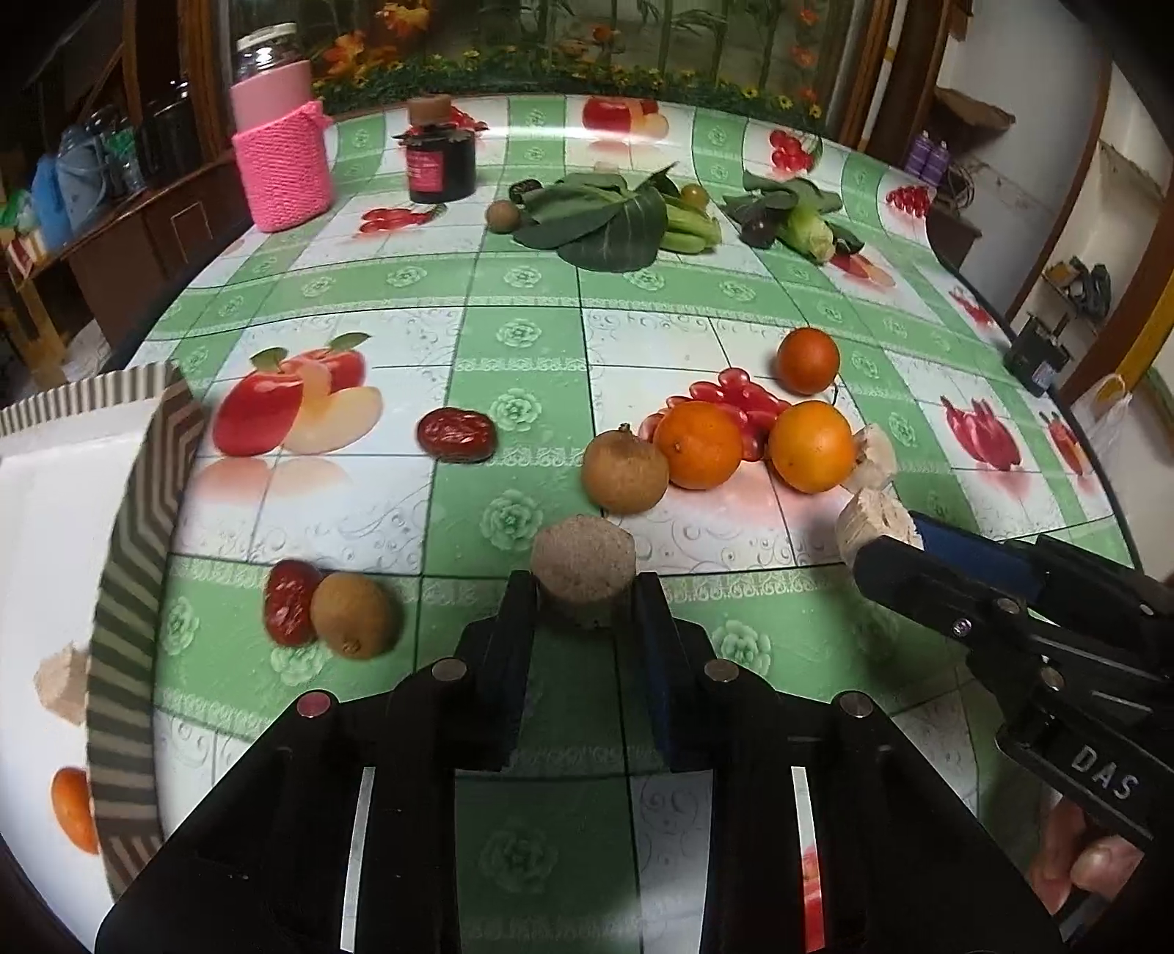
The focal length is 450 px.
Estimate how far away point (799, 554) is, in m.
0.148
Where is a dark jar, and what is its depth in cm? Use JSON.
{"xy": [442, 153], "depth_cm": 26.4}
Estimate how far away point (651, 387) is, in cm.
18.9
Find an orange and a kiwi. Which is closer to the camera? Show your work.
Orange: pixel (698, 439), depth ≈ 14.5 cm
Kiwi: pixel (356, 617), depth ≈ 10.6 cm
Compare the depths: 10.6 < 14.5
Closer: kiwi
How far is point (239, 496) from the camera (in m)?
0.139
